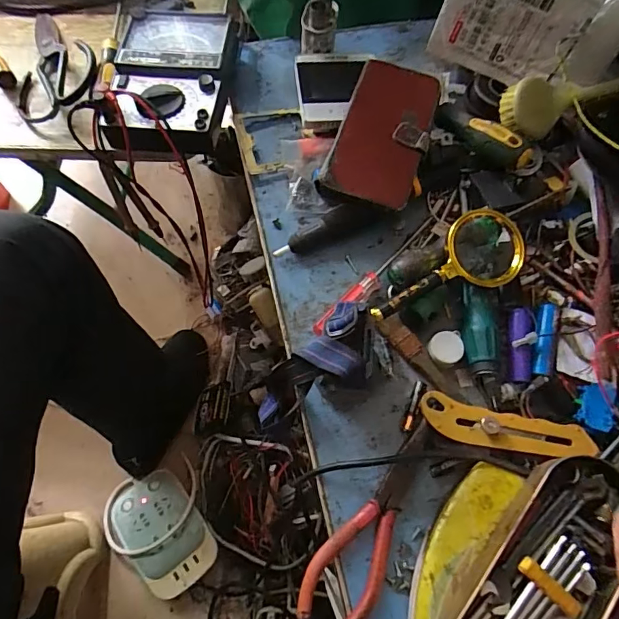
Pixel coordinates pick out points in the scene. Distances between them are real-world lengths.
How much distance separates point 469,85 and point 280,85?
0.689 ft

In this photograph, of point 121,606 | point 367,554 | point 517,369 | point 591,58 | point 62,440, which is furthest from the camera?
point 62,440

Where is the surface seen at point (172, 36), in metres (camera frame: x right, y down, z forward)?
(-0.147, -0.295, 0.504)

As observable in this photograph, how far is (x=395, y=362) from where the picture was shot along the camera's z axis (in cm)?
40.8

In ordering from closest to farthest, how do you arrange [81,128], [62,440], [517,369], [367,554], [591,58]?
[367,554] → [517,369] → [591,58] → [81,128] → [62,440]

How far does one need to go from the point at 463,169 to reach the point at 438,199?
0.132ft

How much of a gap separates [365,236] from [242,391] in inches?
16.34

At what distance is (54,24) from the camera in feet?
1.863

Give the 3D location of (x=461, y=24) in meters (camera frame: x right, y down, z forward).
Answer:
(0.152, -0.286, 0.468)

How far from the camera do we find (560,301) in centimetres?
42.3

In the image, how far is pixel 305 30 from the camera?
0.487 metres

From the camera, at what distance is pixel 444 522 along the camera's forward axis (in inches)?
13.24

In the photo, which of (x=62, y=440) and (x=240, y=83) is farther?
(x=62, y=440)

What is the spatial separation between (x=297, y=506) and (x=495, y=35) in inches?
25.08

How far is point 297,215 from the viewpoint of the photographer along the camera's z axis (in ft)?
1.527

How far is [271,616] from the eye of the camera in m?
0.675

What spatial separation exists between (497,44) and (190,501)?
2.454 feet

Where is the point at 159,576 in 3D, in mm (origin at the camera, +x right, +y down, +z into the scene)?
(-229, 406, 714)

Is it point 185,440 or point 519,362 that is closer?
point 519,362

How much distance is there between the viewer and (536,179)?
47.4cm

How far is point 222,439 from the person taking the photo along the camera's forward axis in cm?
77.6

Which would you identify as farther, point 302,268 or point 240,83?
point 240,83

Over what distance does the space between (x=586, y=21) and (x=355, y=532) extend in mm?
472
